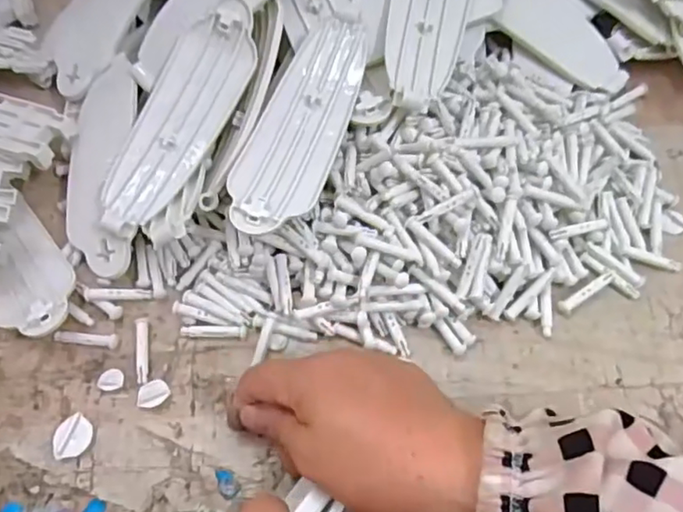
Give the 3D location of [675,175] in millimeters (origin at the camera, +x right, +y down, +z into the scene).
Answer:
(218, -53, 400)

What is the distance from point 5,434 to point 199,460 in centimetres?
11.6

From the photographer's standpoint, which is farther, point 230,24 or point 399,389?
point 230,24

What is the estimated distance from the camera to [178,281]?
14.99 inches

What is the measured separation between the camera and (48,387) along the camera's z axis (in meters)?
0.36

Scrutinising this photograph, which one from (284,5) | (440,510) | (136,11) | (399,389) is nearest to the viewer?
(440,510)

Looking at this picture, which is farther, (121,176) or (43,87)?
(43,87)

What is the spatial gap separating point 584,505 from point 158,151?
0.30m

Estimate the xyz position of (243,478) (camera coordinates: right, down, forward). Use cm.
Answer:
(-5.3, 11.9, 32.5)

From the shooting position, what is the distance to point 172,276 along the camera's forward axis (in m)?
0.38

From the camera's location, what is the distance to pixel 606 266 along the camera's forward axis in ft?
1.20

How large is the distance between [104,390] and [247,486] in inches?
4.04

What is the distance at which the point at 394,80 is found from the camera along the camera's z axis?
36.8 centimetres

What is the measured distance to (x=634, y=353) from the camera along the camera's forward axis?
0.34m

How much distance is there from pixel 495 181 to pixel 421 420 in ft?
0.56

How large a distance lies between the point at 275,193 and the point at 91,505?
0.639 ft

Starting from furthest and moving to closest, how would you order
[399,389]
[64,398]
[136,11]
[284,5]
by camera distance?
1. [136,11]
2. [284,5]
3. [64,398]
4. [399,389]

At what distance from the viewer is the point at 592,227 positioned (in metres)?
0.36

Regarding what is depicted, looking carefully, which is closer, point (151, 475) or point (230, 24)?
point (151, 475)

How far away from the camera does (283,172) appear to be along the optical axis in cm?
35.5

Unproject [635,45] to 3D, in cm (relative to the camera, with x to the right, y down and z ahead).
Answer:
(20.8, -14.9, 43.5)

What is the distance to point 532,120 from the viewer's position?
1.272 feet

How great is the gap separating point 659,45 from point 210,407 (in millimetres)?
388
